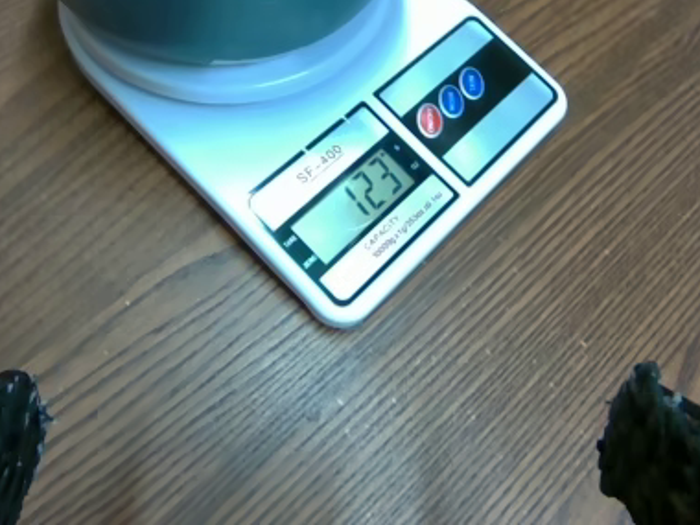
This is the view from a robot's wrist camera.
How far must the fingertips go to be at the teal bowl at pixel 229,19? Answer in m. Approximately 0.129 m.
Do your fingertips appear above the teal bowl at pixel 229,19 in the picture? No.
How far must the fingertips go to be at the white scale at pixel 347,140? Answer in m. Approximately 0.156 m.
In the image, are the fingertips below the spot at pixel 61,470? No.
